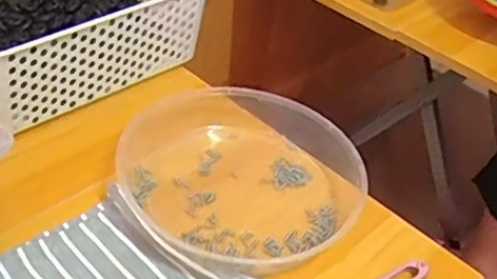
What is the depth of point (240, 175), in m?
0.588
